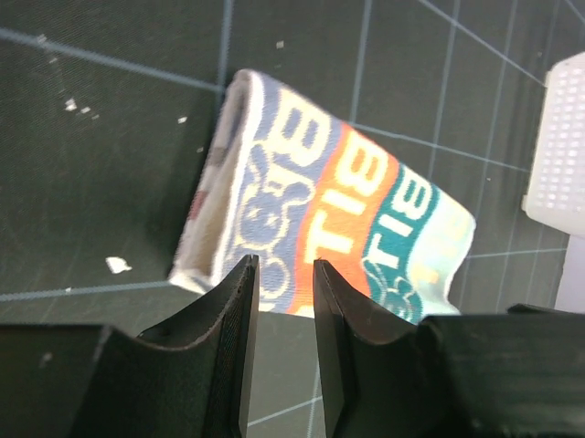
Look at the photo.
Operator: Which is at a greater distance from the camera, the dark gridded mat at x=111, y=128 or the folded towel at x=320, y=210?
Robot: The folded towel
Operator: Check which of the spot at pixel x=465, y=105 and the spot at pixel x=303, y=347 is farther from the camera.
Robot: The spot at pixel x=465, y=105
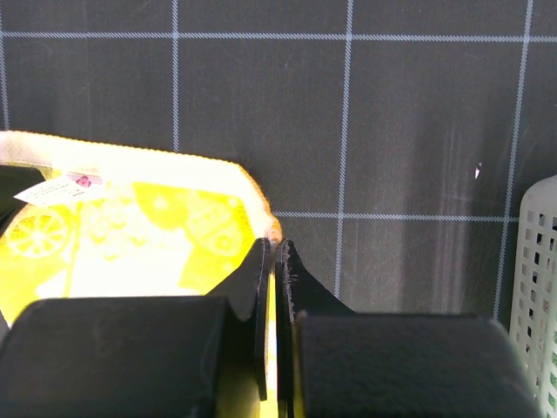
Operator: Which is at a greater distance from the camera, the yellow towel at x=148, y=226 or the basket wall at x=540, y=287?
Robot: The yellow towel
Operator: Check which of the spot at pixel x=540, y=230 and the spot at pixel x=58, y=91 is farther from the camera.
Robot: The spot at pixel x=58, y=91
